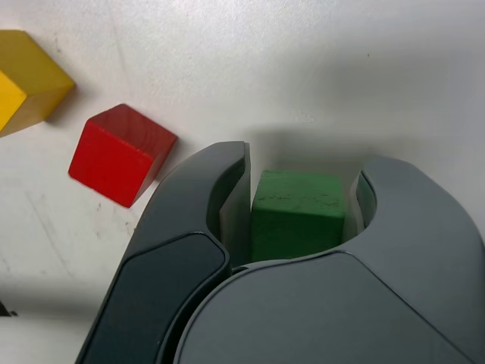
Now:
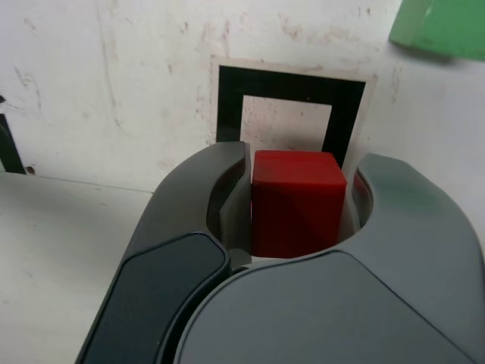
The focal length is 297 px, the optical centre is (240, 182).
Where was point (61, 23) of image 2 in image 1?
[18, 216]
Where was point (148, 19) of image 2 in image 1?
[78, 207]
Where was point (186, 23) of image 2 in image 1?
[106, 207]
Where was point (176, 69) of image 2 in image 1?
[109, 236]
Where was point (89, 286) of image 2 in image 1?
out of view
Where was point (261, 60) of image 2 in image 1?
hidden
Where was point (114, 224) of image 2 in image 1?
hidden
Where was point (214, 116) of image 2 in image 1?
hidden
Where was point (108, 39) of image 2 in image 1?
[54, 222]
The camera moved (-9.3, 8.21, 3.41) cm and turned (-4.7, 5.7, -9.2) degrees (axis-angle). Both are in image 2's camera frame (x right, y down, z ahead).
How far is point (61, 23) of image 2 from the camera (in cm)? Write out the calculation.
In image 1: (18, 216)
Lens distortion: small
Without the rotation = (18, 216) rotated by (4.7, -5.7, 9.2) degrees = (-32, 152)
Shift in y = 152 - 23 = 129 px
Pixels from centre = 152 - 182 = -30 px
Depth = (focal length * move down - pixels from centre * move ahead) / shift = (297 * 8.21 - (-30) * 3.41) / 129 = (2438.37 - (-102.3)) / 129 = 2540.67 / 129 = 19.7 cm
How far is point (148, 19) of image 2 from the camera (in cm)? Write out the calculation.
In image 1: (78, 207)
Lens distortion: small
Without the rotation = (78, 207) rotated by (4.7, -5.7, 9.2) degrees = (37, 153)
Shift in y = 153 - 19 = 134 px
Pixels from centre = 153 - 182 = -29 px
Depth = (focal length * move down - pixels from centre * move ahead) / shift = (297 * 8.21 - (-29) * 3.41) / 134 = (2438.37 - (-98.89)) / 134 = 2537.26 / 134 = 18.9 cm
